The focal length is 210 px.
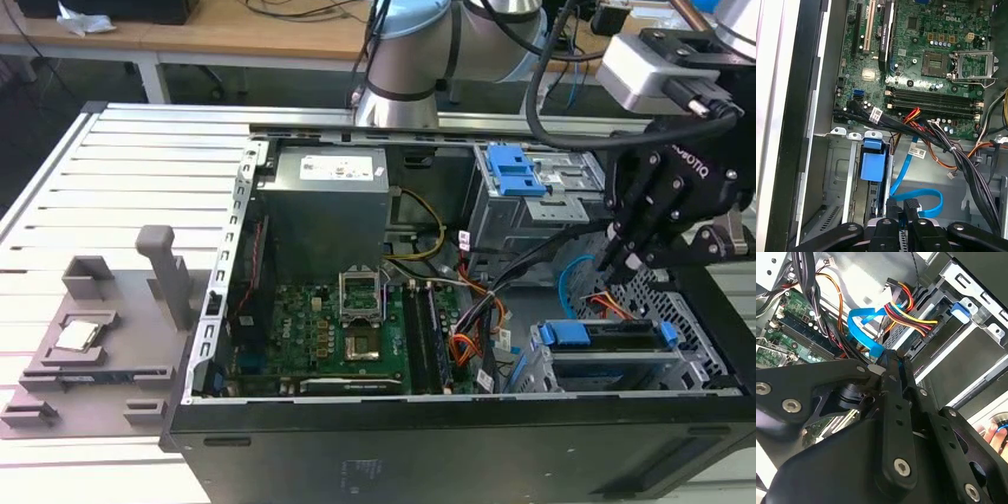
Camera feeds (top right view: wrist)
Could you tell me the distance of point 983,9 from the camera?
353 millimetres

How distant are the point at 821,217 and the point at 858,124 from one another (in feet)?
0.49

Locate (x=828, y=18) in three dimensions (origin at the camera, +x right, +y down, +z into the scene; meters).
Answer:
(-0.051, -0.103, 0.200)

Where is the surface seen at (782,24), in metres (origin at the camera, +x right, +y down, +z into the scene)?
(-0.175, -0.179, 0.373)

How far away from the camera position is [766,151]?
14.20 inches

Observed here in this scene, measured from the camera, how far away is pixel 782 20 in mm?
373

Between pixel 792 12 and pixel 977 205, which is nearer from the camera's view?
pixel 977 205

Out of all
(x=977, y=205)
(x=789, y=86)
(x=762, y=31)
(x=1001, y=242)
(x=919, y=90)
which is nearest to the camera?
(x=1001, y=242)

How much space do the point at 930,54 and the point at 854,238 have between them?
1.047 ft

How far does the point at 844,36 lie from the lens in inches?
13.90

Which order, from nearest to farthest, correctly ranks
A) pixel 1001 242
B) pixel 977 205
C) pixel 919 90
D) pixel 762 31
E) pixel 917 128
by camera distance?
pixel 1001 242 < pixel 977 205 < pixel 917 128 < pixel 919 90 < pixel 762 31

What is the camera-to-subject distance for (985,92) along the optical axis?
1.166ft

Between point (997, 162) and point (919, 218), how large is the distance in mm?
199

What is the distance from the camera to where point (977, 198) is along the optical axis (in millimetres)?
233

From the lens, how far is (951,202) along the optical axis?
1.155 feet

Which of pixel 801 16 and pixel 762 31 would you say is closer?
pixel 801 16

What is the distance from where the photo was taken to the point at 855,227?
106mm

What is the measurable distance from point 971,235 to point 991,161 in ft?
0.69

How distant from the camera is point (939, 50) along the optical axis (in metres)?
0.35

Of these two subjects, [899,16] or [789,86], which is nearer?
[789,86]

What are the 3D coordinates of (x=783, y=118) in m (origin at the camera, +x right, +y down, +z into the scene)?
(-0.088, -0.006, 0.188)

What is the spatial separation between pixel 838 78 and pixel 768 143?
0.17 metres

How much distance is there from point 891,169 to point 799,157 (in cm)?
8.8
